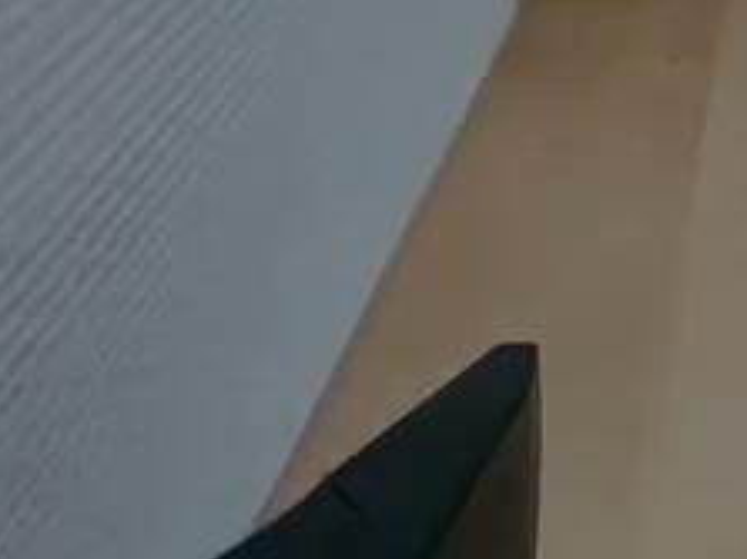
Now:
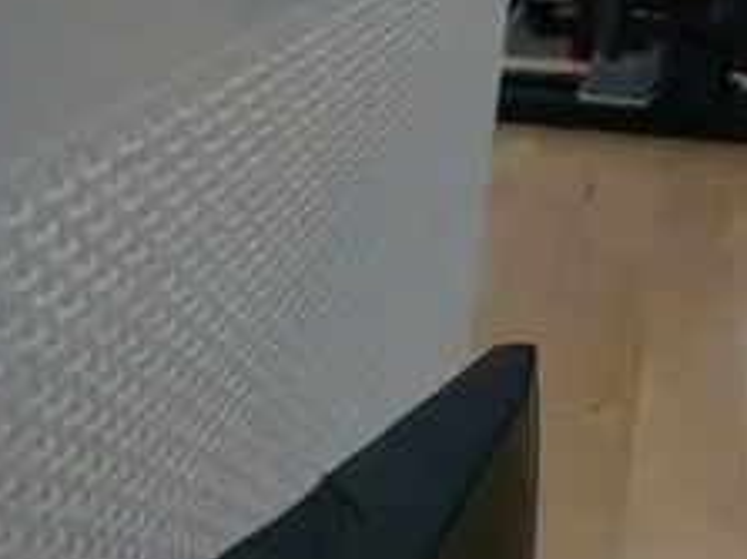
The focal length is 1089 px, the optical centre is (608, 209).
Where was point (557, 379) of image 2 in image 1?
[626, 34]
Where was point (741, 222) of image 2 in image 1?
out of view
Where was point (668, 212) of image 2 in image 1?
out of view
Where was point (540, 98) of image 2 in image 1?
out of view
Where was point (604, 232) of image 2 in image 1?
out of view
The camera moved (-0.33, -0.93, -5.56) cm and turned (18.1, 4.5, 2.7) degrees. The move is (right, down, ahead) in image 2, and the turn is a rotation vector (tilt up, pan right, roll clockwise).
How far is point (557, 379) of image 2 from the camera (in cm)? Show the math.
In image 1: (626, 34)
Lens distortion: small
Corrected for the turn = (626, 34) rotated by (-18.1, -4.5, -2.7) degrees = (540, 382)
Disparity in x = 540 - 557 = -17 px
Pixels from centre = 540 - 608 = -68 px
Depth = (focal length * move right - pixels from centre * move ahead) / disparity = (1089 * (-0.33) - (-68) * (-5.56)) / (-17) = (-359.37 - 378.08) / (-17) = -737.45 / (-17) = 43.4 cm
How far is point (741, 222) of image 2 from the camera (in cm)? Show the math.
In image 1: out of view, so can't triangulate
Estimated depth ~ 60.6 cm
